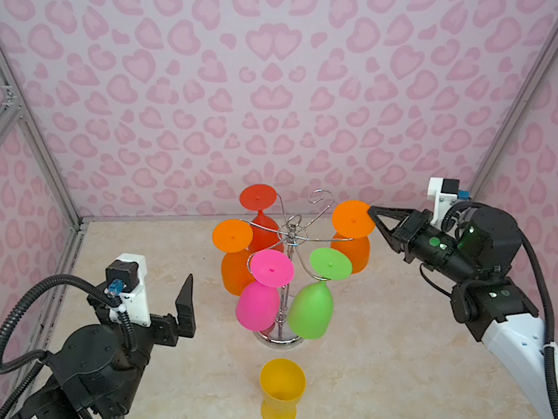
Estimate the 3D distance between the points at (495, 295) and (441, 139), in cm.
64.5
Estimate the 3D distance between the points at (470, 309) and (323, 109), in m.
0.63
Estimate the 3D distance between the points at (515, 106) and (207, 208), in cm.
84.3
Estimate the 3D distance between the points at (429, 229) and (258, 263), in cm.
27.9
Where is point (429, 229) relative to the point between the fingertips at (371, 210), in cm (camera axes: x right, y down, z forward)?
7.1, 3.7, -7.0
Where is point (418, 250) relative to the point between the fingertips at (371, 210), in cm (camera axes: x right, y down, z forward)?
5.5, 7.1, -7.0
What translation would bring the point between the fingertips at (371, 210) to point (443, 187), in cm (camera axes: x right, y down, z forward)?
10.4, -3.2, -4.8
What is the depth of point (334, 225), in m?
0.71
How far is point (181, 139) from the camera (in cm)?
106.6
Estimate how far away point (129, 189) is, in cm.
118.5
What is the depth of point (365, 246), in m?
0.81
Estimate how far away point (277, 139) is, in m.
1.07
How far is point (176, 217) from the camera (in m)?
1.25
